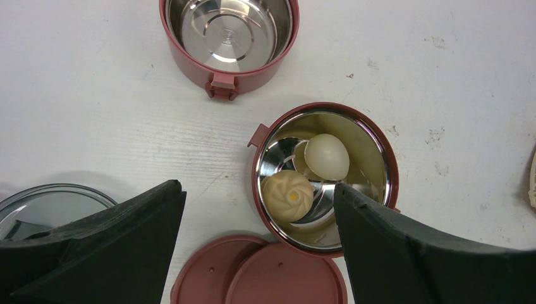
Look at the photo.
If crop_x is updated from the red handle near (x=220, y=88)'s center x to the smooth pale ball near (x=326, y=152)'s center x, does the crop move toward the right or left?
Right
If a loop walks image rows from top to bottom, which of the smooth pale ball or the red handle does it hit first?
The red handle
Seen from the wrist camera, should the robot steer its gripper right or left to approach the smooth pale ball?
Right
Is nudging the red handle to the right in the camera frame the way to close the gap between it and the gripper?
Yes
